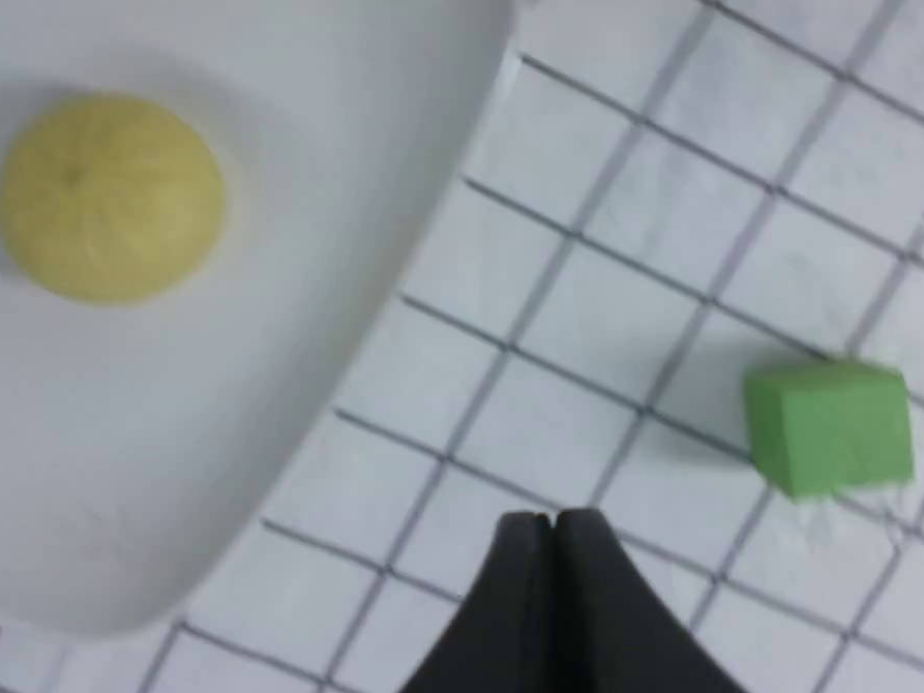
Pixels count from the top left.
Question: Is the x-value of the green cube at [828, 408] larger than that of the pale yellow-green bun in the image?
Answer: Yes.

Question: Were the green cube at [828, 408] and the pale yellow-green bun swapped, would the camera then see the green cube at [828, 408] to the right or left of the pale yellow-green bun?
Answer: Left.

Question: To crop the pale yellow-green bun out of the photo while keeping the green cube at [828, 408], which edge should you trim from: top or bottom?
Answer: Top.

